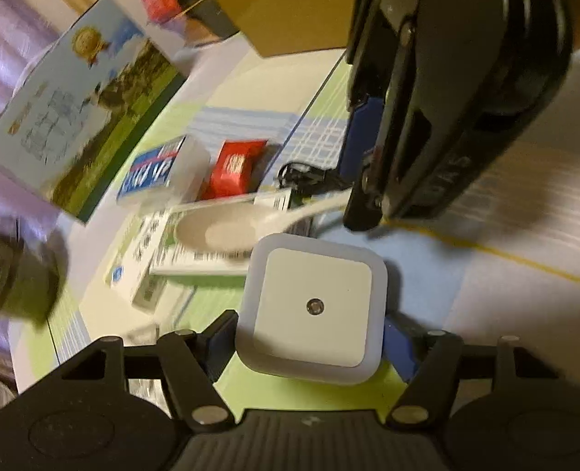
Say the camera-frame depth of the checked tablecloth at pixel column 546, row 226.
13.9 cm.

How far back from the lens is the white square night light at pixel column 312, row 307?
14.1 cm.

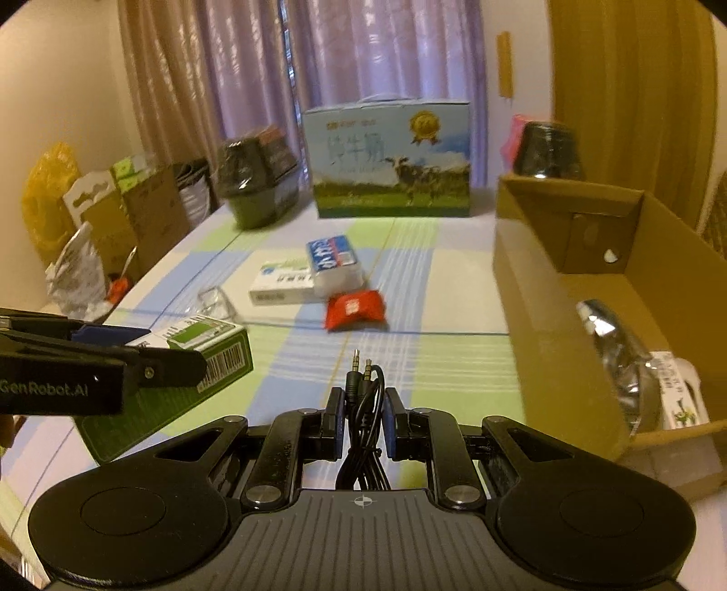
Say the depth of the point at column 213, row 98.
128.4 cm.

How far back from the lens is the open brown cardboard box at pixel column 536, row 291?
22.6 cm.

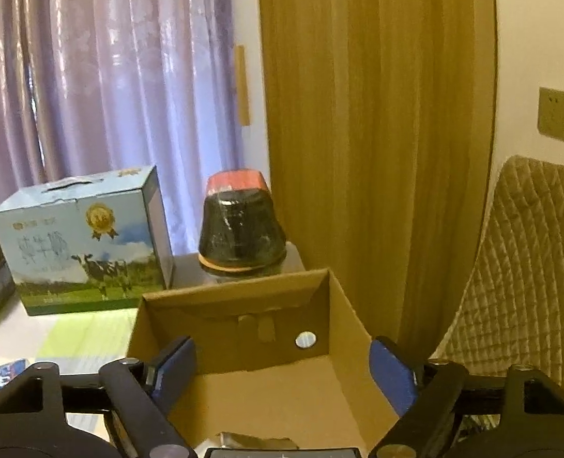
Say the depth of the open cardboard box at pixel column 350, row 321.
36.4 cm.

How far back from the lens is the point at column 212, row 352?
44.3 cm.

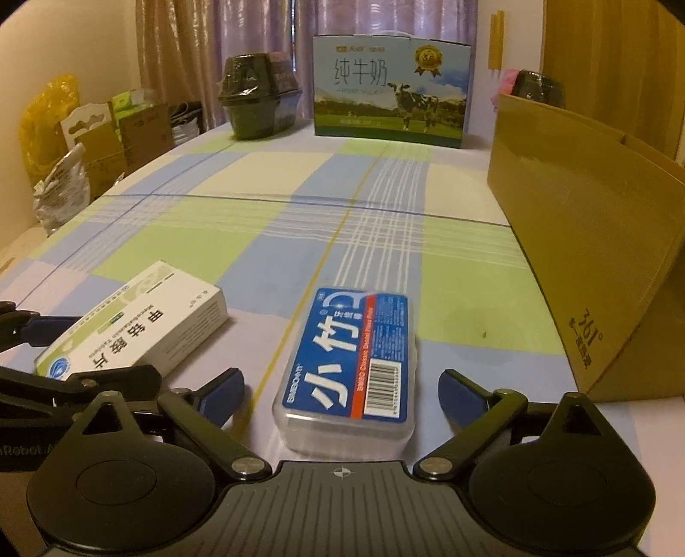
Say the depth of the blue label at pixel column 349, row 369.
11.9 cm.

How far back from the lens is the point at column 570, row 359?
16.1 cm.

